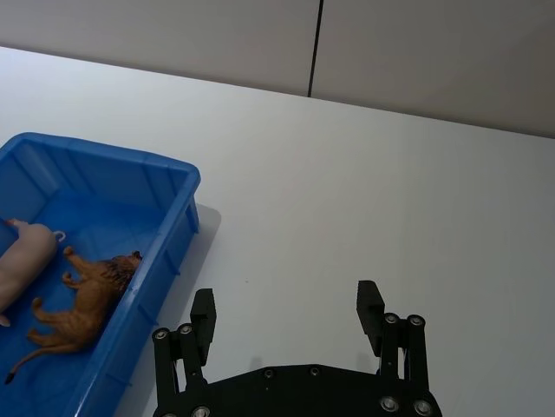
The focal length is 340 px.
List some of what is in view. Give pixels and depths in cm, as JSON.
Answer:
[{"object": "brown doll", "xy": [87, 304], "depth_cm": 26.3}]

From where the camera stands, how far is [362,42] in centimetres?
41.0

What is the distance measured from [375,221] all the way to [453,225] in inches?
3.25

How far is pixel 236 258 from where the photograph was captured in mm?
324

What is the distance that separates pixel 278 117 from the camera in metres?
0.444

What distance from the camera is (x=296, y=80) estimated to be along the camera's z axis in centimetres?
47.0

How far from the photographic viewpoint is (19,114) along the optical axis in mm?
435

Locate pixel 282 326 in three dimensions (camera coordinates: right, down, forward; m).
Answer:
(0.005, 0.099, 0.289)

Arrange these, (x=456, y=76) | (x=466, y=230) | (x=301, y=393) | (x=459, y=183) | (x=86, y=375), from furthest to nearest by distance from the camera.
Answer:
(x=456, y=76) > (x=459, y=183) > (x=466, y=230) > (x=86, y=375) > (x=301, y=393)

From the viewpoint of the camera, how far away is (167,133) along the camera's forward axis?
423 mm

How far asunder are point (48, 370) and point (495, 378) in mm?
348

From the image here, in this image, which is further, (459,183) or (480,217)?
(459,183)

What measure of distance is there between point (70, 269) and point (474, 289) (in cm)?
36.9

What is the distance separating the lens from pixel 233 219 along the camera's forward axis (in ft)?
1.149

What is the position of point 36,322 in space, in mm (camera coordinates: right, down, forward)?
(-195, 93, 276)

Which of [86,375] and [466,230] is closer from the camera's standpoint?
[86,375]

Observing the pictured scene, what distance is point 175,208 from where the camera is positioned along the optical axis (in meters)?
0.270

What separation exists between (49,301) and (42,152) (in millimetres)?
136
